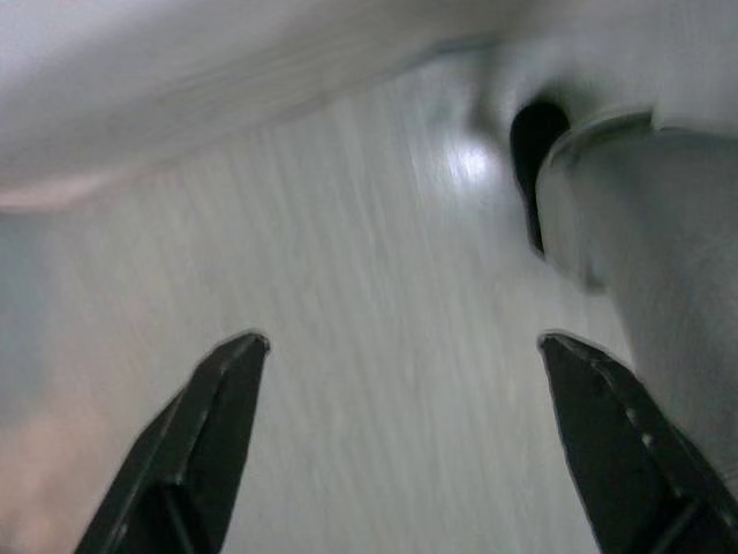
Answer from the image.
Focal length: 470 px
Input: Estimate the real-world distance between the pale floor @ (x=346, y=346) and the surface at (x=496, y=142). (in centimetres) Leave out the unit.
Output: 36.8
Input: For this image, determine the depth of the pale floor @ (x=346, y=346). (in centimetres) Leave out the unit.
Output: 73.6
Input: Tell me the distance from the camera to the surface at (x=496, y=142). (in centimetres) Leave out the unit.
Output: 58.9
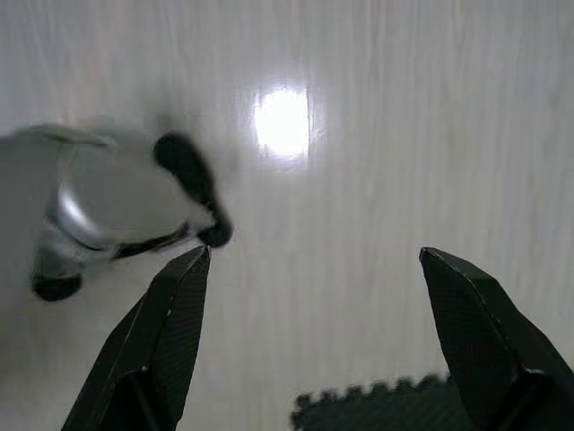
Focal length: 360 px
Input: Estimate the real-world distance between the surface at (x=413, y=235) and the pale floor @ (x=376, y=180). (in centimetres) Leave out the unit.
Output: 12.2
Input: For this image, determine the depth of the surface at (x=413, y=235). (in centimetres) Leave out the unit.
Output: 62.9
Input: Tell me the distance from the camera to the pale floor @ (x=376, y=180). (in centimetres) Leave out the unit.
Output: 60.5
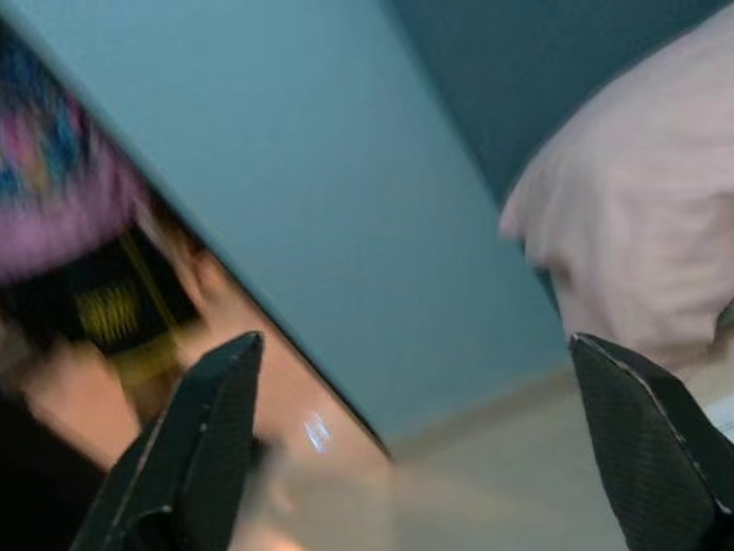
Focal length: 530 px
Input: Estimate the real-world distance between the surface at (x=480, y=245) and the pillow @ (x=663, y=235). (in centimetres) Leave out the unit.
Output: 52.8
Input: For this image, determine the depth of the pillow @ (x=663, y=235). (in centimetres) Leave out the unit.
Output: 30.7
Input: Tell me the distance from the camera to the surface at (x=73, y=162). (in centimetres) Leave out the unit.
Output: 87.5
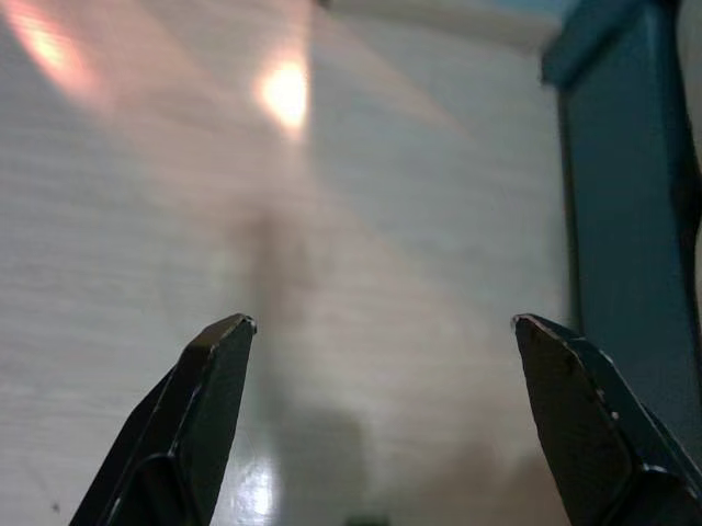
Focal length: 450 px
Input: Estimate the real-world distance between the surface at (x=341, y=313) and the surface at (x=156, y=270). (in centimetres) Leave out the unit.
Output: 26.2
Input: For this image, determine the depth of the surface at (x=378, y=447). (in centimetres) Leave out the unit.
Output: 56.4
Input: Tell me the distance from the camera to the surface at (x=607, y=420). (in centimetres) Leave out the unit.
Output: 7.2
